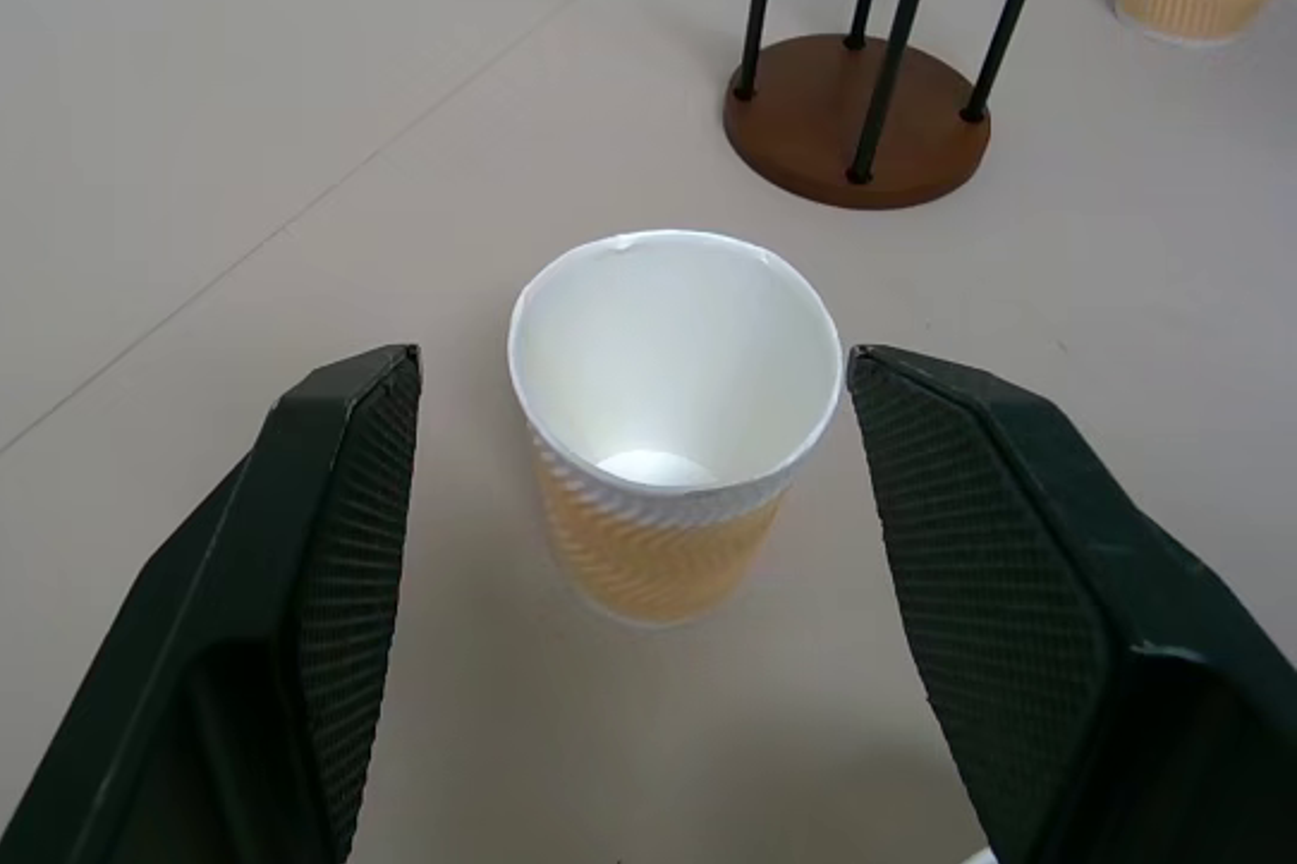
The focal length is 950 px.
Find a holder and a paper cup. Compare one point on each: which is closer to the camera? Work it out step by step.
Holder: at (826, 108), depth ≈ 35.4 cm
Paper cup: at (678, 364), depth ≈ 23.3 cm
Comparison: 23.3 < 35.4
Closer: paper cup
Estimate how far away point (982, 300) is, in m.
0.30
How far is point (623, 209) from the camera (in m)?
0.34
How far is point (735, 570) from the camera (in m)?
0.22
